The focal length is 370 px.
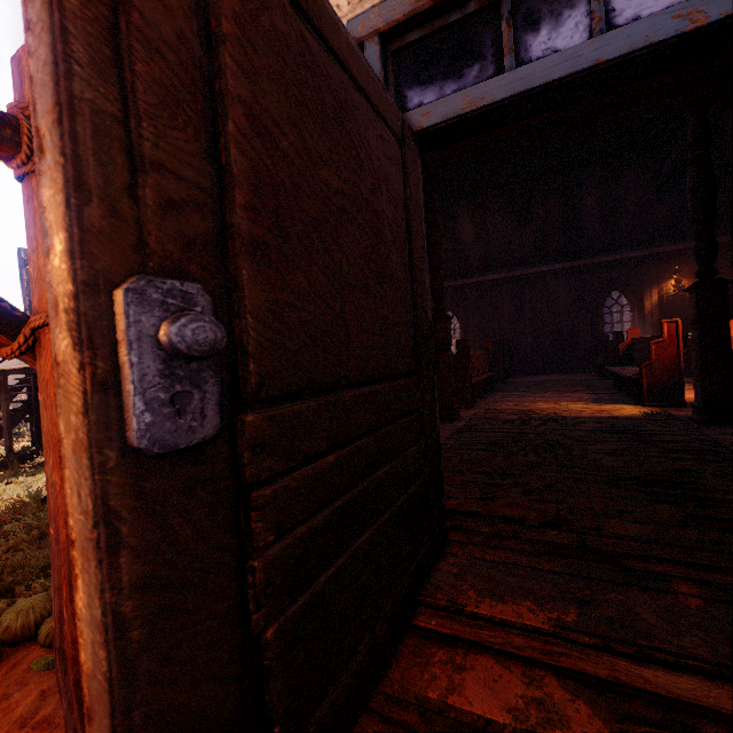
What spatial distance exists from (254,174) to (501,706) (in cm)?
175

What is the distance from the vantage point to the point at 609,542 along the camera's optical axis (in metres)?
1.90

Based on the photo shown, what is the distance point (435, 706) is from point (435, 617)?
0.29m

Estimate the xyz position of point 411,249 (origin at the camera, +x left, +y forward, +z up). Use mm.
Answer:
(-216, 1747, 560)

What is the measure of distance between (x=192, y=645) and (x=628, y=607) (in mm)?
1560

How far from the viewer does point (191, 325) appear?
556mm

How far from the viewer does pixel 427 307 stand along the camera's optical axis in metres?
1.91

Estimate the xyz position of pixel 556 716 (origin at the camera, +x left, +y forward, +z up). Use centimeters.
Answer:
(-61, 117, -112)

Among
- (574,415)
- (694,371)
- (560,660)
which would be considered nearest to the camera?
(560,660)

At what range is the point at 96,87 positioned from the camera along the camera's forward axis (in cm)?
54

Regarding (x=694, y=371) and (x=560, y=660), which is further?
(x=694, y=371)

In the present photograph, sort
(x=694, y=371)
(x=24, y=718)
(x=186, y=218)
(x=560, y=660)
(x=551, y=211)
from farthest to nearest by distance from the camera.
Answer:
(x=551, y=211), (x=694, y=371), (x=24, y=718), (x=560, y=660), (x=186, y=218)

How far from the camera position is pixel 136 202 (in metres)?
0.58

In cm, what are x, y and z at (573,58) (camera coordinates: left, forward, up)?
(-87, 155, 130)

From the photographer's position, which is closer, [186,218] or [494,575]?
[186,218]

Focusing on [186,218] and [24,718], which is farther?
[24,718]

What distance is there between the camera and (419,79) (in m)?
4.36

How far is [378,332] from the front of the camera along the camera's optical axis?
135 centimetres

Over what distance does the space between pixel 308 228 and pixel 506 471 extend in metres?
2.80

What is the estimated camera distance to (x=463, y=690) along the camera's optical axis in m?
1.29

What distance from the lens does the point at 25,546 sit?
441 centimetres

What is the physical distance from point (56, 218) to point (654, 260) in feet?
53.3

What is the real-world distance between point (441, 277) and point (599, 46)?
4352 mm
